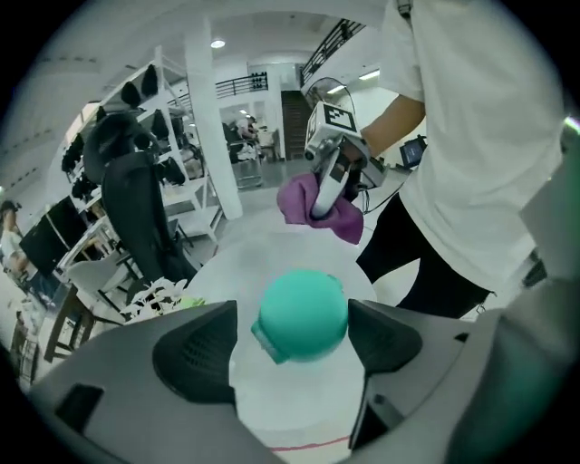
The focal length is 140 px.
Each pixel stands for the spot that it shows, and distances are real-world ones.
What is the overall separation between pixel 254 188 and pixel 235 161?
17.97 inches

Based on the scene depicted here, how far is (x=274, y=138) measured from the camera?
296.4cm

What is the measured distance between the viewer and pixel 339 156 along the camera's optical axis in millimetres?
168

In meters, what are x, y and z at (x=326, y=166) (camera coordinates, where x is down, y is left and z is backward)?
(-0.092, -0.046, -0.172)

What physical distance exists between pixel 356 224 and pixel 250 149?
1.965m

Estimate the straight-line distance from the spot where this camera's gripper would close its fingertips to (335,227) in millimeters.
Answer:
116

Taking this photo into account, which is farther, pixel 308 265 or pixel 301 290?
pixel 308 265

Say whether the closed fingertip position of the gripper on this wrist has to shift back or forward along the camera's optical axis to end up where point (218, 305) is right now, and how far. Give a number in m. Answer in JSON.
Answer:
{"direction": "back", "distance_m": 0.043}

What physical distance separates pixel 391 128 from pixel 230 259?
0.508 m

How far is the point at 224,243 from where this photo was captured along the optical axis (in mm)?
1463

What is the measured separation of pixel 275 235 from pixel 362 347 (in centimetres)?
40.6

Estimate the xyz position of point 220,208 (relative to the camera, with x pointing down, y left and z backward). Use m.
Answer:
(-0.349, 1.002, -1.760)

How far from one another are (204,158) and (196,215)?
0.767 meters

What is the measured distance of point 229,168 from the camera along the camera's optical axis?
4.786 ft

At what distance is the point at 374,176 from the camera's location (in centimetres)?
19.5

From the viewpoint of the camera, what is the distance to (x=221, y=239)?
1.507 metres

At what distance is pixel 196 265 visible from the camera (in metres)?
0.532

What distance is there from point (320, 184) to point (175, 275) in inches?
22.70

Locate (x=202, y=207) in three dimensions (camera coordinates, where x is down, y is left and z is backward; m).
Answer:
(-0.301, 1.007, -1.356)

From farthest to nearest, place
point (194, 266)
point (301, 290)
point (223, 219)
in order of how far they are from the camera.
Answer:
point (223, 219) → point (194, 266) → point (301, 290)

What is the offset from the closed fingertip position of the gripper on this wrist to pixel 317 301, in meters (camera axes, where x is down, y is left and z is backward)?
(-0.016, -0.006, 0.038)

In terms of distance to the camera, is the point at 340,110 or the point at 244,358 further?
the point at 244,358

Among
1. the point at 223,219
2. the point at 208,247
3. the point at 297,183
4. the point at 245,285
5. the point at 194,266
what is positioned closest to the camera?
the point at 297,183

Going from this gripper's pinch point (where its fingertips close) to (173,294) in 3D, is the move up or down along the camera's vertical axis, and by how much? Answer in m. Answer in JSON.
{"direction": "down", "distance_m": 0.058}

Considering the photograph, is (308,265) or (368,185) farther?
(308,265)

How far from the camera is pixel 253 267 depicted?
35.9 centimetres

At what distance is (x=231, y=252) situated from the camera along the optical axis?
403 millimetres
